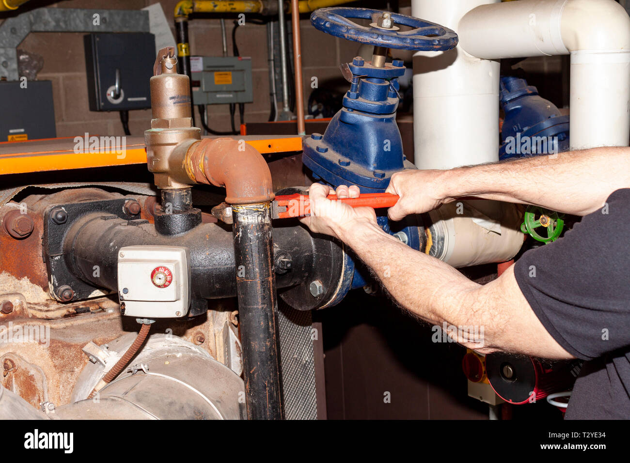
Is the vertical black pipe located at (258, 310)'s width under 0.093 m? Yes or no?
yes
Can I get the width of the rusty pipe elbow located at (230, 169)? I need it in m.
0.11
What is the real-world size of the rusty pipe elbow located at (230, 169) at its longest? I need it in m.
0.16
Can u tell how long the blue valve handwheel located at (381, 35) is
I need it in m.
0.28
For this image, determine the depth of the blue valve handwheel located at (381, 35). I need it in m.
1.75
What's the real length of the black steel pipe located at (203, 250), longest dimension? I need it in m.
0.53
